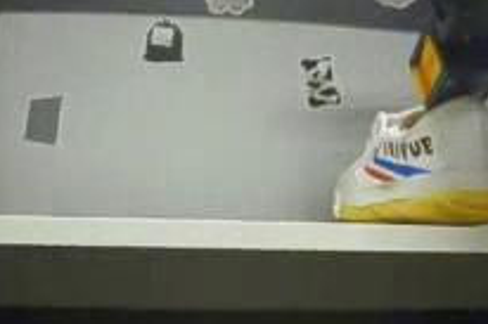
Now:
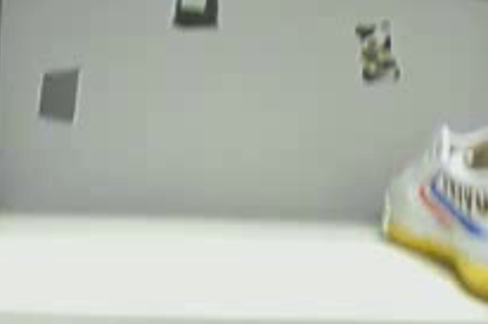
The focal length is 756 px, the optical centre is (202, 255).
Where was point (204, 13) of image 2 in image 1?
[171, 48]
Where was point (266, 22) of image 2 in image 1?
[223, 57]
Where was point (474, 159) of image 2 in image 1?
[406, 122]
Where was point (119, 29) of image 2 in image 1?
[97, 63]
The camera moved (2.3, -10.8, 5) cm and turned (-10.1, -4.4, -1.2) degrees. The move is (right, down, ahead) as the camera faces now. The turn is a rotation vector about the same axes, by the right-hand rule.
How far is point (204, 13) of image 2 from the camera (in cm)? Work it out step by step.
Same point in image 1: (171, 48)
Lens distortion: too large to triangulate
Estimated depth: about 53.7 cm
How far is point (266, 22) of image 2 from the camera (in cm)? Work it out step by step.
Same point in image 1: (223, 57)
Lens distortion: too large to triangulate
Estimated depth: about 53.9 cm
